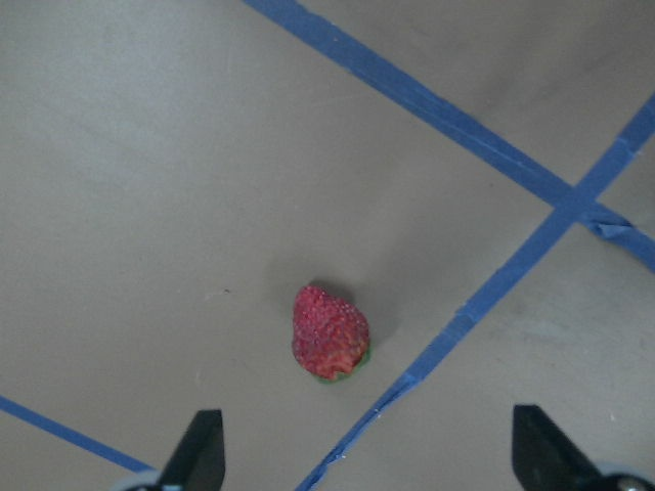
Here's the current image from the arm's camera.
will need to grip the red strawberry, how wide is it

about 3.1 cm

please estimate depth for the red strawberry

about 18.3 cm

